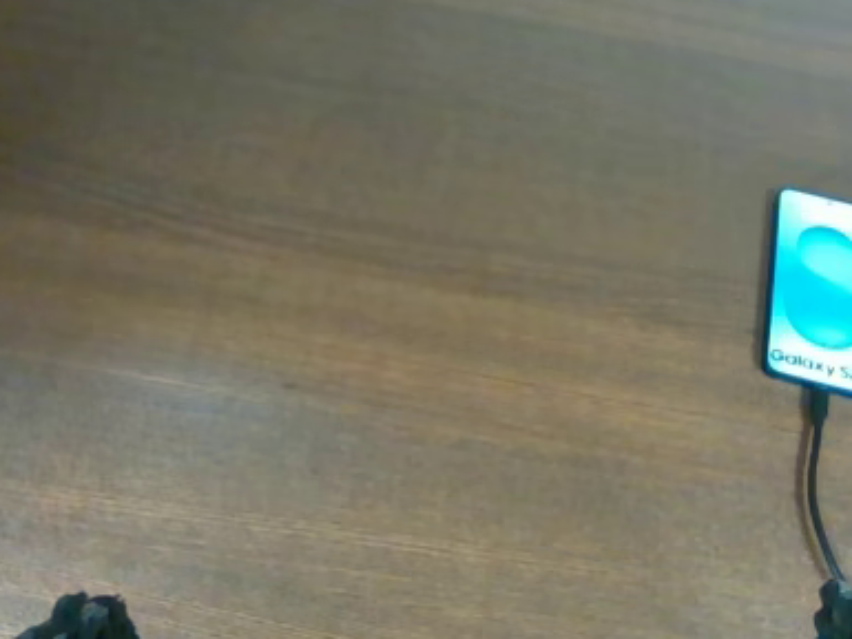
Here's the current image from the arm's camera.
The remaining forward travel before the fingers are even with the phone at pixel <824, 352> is 34.8 centimeters.
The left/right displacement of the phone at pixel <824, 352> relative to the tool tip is 21.7 centimeters to the right.
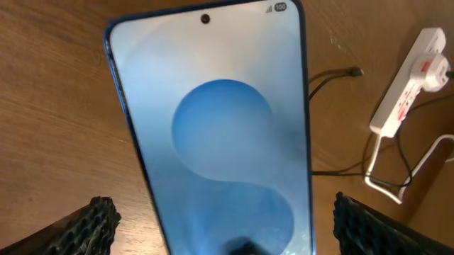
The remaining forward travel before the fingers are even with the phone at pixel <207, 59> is 2.1 centimeters.
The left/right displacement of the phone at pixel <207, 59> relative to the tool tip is 0.7 centimeters to the left.
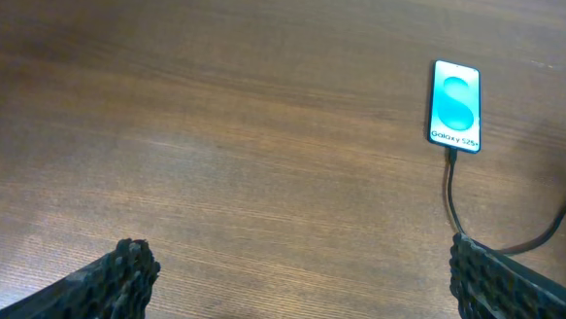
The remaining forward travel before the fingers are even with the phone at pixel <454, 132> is 34.8 centimeters.
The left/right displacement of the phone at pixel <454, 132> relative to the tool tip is 21.7 centimeters to the right.
